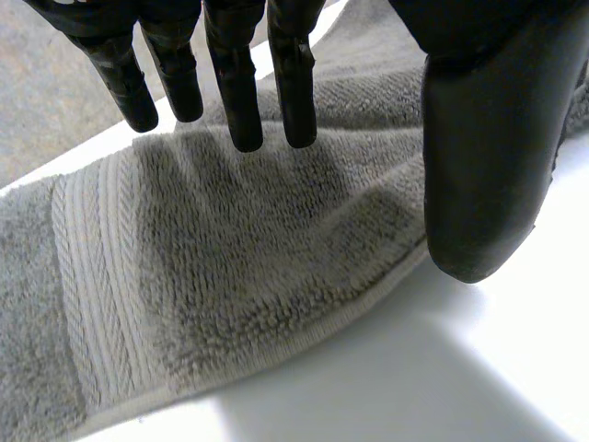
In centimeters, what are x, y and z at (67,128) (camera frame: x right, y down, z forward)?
(-40.2, -16.9, 63.2)

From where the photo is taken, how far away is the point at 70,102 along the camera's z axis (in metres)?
0.62

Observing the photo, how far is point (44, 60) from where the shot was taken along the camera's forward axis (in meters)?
0.58

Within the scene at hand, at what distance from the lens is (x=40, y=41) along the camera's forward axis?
570mm

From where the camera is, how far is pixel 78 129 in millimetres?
640

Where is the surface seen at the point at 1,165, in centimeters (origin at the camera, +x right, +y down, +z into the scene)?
(-50.2, -10.0, 61.1)

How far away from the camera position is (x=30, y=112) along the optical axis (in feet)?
1.97

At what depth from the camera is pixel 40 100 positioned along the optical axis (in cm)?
59.9

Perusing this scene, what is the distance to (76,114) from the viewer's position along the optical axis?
2.066 feet

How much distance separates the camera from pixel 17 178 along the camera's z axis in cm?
62.7

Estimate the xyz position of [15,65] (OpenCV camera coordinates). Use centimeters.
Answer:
(-44.4, -25.1, 56.8)

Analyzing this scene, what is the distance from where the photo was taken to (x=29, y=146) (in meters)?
0.62
